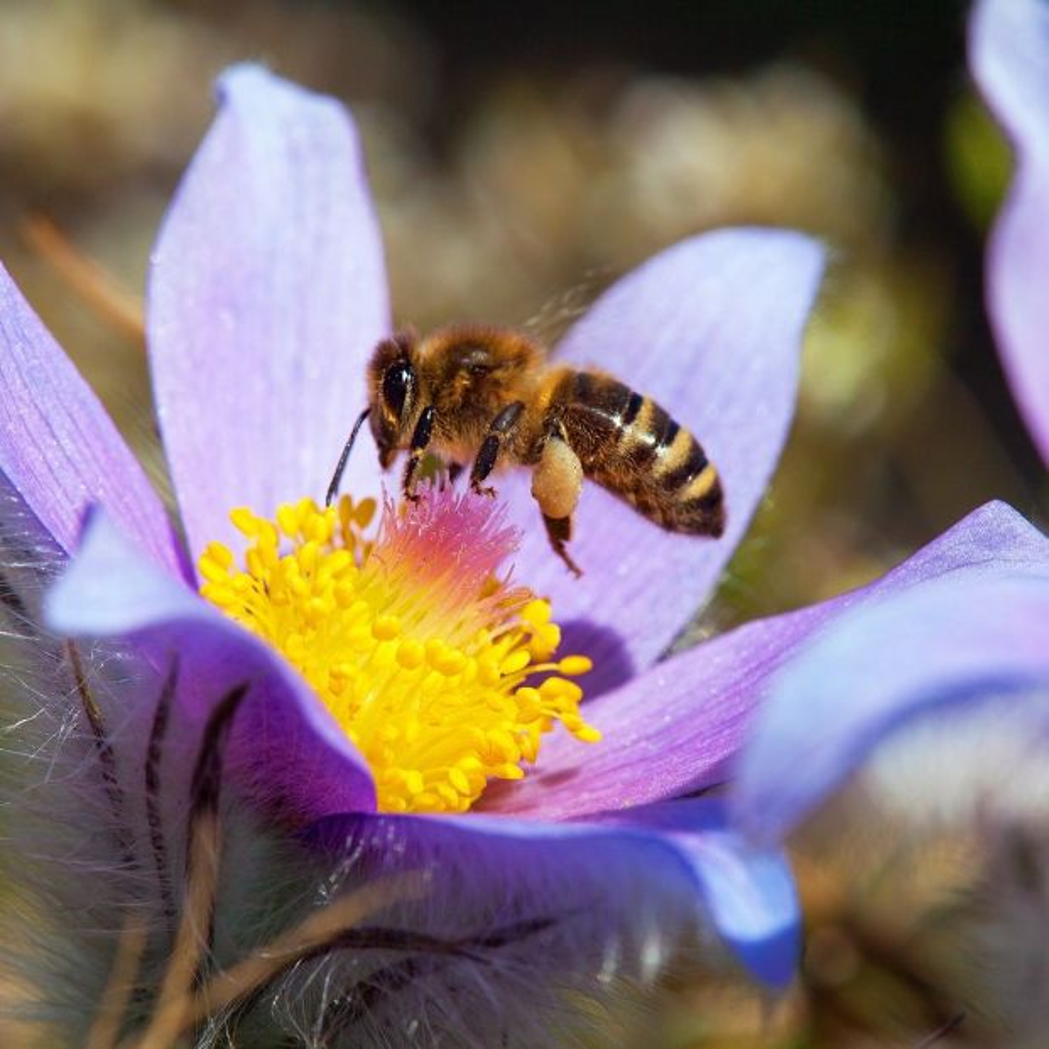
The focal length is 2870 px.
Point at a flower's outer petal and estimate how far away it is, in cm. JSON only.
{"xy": [264, 303], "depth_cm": 10.1}
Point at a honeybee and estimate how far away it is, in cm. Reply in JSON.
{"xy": [534, 429], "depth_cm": 9.5}
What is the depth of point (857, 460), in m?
0.127
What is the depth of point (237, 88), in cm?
10.3
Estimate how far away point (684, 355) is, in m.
0.104
